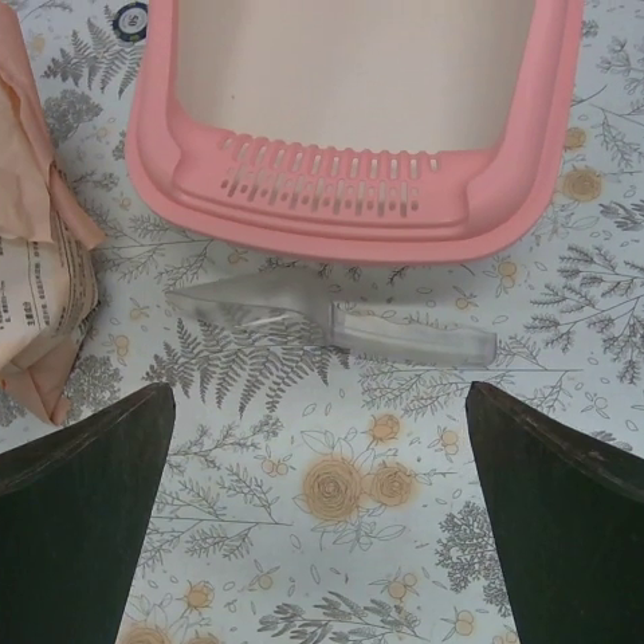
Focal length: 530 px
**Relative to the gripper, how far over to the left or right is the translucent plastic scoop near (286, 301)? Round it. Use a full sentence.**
The left-right offset of the translucent plastic scoop near (286, 301) with respect to the end effector is 2 cm to the left.

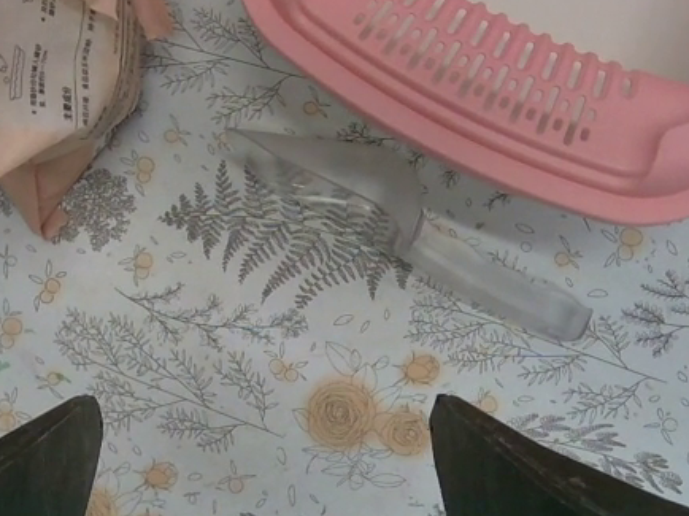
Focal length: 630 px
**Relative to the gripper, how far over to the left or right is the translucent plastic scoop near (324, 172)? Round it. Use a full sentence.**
The left-right offset of the translucent plastic scoop with respect to the end effector is 3 cm to the right.

